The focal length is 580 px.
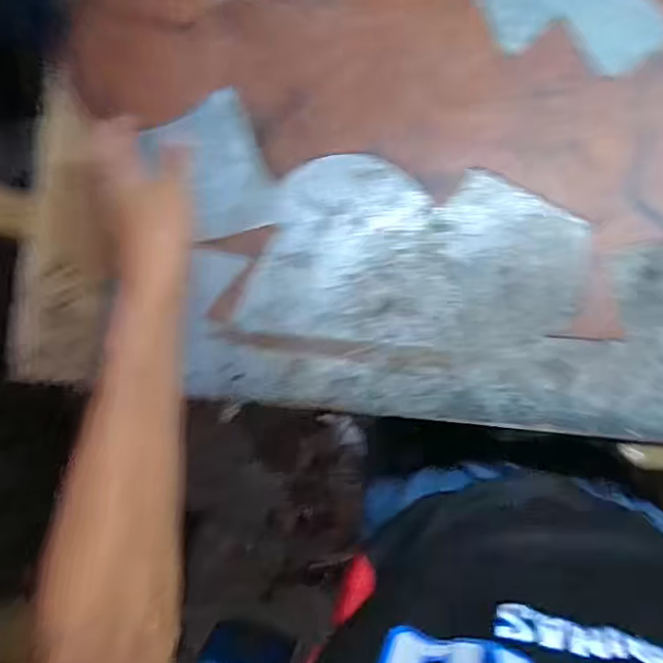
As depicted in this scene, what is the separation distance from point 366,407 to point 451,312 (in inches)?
4.34

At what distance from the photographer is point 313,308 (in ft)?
1.720

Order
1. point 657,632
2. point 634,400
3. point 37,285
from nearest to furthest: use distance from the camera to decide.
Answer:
point 657,632
point 634,400
point 37,285

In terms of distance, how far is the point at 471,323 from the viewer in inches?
19.73

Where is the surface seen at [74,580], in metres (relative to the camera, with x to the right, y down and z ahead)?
(-0.135, 0.134, 0.349)

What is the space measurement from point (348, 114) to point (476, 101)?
4.65 inches

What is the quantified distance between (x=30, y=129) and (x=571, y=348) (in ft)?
1.708

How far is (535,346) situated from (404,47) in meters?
0.299

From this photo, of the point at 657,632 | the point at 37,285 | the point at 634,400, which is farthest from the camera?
the point at 37,285

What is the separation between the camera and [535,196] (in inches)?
19.41

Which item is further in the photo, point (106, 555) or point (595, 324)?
point (595, 324)

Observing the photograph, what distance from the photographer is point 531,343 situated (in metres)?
0.492

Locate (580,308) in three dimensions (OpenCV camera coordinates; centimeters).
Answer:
(22.0, -2.1, 48.5)

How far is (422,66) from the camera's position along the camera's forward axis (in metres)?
0.523

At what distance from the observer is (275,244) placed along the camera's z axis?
1.739ft

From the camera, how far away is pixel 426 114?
0.522 meters

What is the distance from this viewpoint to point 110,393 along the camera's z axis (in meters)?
0.394

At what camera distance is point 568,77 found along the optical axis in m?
0.496

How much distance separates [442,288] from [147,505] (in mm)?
281

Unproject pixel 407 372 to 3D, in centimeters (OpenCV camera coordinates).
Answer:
(6.8, 3.5, 50.5)

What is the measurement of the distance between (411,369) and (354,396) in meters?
0.054

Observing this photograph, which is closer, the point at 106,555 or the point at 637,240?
the point at 106,555

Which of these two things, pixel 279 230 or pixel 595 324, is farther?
pixel 279 230
